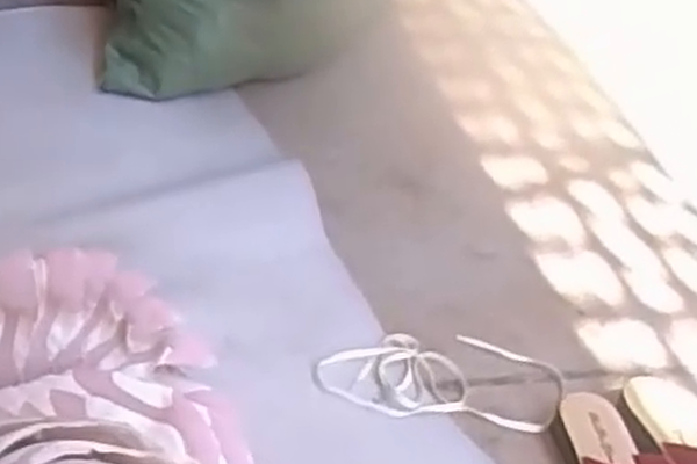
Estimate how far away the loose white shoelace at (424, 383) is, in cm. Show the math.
Endpoints: (315, 362), (563, 393)
True span ~ 26.3 cm
Span in the image = sqrt((563 - 315)**2 + (393 - 362)**2) = 250 px
Focal length ~ 930 px
Depth = focal length * true span / span in the image = 930 * 26.3 / 250 = 97.8 cm
